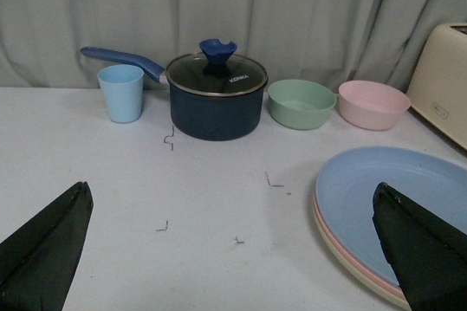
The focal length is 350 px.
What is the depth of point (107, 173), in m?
0.504
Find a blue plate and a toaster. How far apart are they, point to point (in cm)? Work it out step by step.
Blue plate: at (435, 183), depth ≈ 46.8 cm
Toaster: at (439, 90), depth ≈ 59.8 cm
Gap across the image ≈ 16.8 cm
Depth gap = 59.8 − 46.8 = 13.0 cm
Total distance = √(gap across the image² + depth gap²) = √(16.8² + 13.0²) = 21.2 cm
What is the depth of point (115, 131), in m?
0.602
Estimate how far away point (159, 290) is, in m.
0.346
